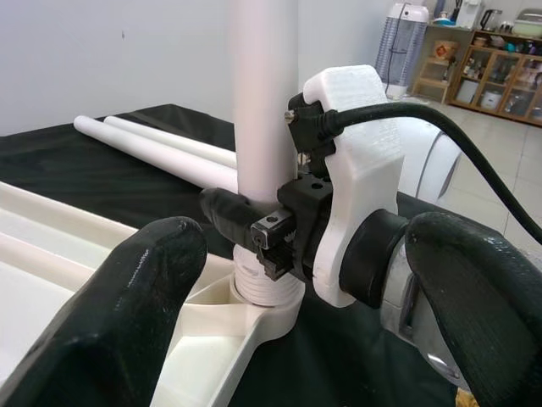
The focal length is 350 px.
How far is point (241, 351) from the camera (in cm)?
21.1
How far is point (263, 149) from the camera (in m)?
0.209
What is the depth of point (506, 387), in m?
0.062
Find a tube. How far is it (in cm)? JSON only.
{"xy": [200, 171], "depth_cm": 38.1}
